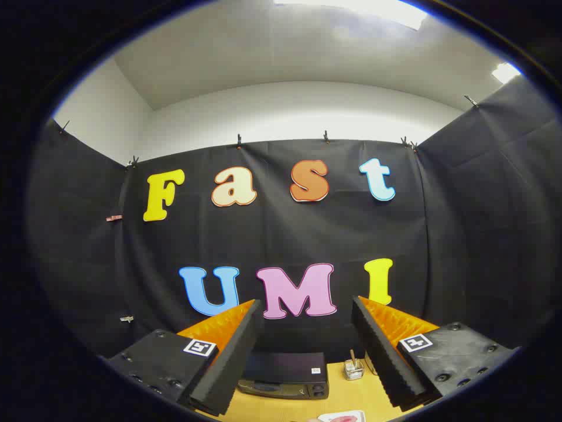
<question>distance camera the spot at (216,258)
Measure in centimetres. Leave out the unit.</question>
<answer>81.2</answer>
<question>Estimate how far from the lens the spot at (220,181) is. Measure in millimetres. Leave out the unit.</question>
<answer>901</answer>
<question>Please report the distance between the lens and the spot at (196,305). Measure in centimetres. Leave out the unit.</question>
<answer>75.7</answer>
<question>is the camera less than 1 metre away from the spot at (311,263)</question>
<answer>yes</answer>
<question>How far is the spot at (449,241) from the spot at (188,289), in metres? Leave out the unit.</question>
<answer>1.337</answer>
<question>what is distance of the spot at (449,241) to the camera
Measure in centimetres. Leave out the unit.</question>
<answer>64.2</answer>
